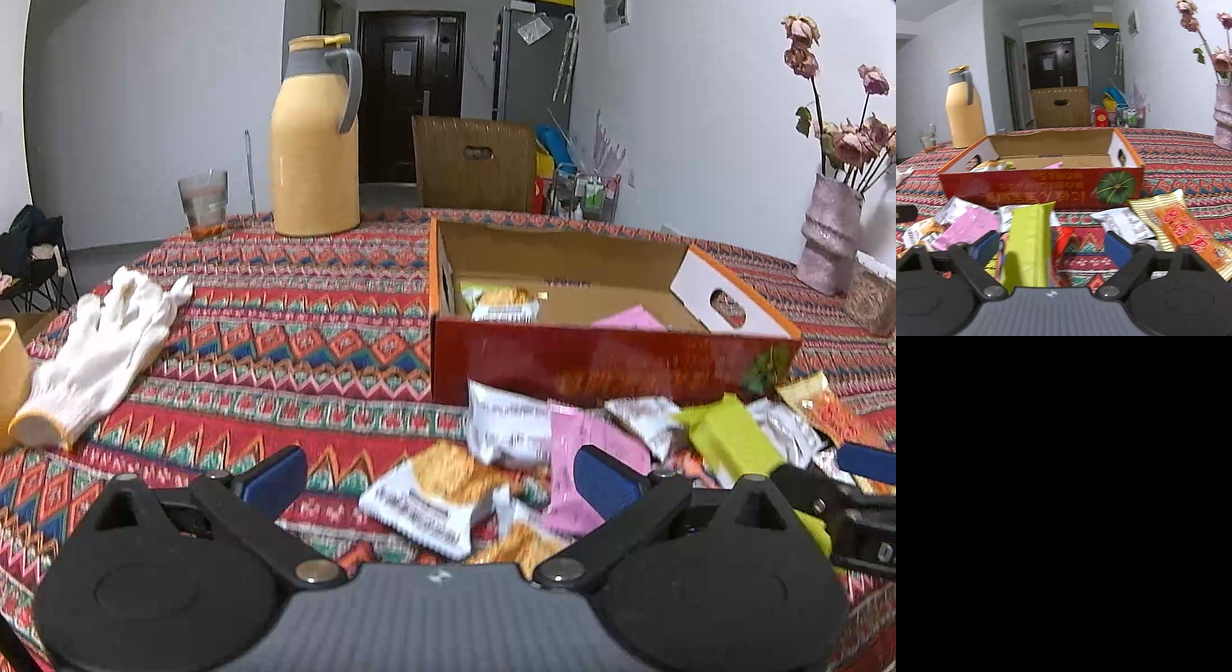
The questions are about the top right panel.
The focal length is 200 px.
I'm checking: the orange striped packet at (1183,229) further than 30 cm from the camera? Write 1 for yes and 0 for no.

0

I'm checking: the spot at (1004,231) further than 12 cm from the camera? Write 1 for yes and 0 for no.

1

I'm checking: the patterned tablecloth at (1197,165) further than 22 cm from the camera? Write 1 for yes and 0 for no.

1

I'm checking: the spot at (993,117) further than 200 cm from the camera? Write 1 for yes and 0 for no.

1

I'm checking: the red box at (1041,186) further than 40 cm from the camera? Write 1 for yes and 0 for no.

0

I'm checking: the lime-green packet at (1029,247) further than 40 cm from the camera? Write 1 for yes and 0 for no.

0

